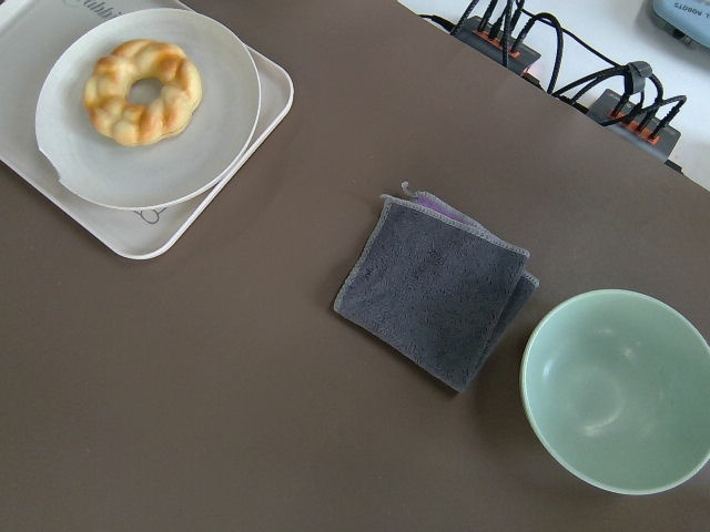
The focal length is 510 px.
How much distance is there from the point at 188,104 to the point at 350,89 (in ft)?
0.479

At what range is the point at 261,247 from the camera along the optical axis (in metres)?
0.437

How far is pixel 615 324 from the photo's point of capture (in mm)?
385

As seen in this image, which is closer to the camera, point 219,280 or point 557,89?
point 219,280

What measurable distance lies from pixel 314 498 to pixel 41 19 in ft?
1.715

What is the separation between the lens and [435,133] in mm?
461

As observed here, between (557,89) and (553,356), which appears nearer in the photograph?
(553,356)

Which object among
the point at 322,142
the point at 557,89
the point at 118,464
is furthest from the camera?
the point at 557,89

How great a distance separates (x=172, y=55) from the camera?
1.503 feet

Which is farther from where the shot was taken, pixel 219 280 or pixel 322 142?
pixel 322 142

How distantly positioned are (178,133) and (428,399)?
1.041ft

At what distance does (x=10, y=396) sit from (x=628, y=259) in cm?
51.4

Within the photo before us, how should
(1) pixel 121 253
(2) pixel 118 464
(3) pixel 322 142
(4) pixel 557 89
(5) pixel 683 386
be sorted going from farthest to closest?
1. (4) pixel 557 89
2. (3) pixel 322 142
3. (1) pixel 121 253
4. (2) pixel 118 464
5. (5) pixel 683 386

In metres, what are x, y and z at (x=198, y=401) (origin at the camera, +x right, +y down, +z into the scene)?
(-0.125, 0.108, 0.404)

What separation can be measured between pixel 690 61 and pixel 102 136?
0.641 meters

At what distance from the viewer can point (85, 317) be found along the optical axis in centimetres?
42.6

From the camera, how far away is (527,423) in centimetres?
39.2

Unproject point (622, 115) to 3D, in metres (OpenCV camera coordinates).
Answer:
(0.261, -0.146, 0.502)

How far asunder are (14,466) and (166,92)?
12.86 inches

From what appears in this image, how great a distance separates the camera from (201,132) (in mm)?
463

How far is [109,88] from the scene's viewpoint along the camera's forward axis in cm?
45.4

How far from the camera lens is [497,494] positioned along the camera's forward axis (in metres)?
0.379

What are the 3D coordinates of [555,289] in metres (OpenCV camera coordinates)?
(0.162, 0.021, 0.419)
